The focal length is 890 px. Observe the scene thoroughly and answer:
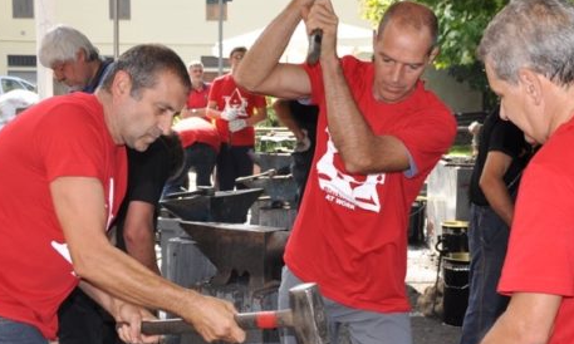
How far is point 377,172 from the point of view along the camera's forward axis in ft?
9.49

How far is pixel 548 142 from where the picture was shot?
71.9 inches

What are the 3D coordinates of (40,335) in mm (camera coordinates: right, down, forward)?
(-715, 477, 2649)

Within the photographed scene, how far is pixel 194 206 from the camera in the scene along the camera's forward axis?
5.87m

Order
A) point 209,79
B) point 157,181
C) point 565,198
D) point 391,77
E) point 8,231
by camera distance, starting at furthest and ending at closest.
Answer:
point 209,79, point 157,181, point 391,77, point 8,231, point 565,198

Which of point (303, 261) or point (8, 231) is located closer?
point (8, 231)

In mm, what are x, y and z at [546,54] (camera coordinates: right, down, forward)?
(537, -243, 1822)

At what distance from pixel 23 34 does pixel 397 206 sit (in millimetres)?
34251

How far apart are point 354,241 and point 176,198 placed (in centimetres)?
303

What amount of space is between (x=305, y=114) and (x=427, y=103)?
89.2 inches

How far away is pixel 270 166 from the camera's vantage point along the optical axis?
9.15m

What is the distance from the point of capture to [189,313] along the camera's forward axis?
2.47 metres

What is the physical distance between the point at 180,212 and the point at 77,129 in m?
3.35

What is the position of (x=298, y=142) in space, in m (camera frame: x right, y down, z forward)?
(0.08, -0.21, 6.43)

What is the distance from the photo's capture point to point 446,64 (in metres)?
16.5

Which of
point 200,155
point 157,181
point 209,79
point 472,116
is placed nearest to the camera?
point 157,181

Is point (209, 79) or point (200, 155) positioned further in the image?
point (209, 79)

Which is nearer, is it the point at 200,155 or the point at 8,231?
the point at 8,231

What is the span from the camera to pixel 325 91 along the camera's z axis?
2.91 metres

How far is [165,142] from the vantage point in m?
4.08

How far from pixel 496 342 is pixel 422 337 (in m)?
4.26

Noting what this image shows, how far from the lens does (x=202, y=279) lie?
465 cm

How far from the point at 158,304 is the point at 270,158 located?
6.64m
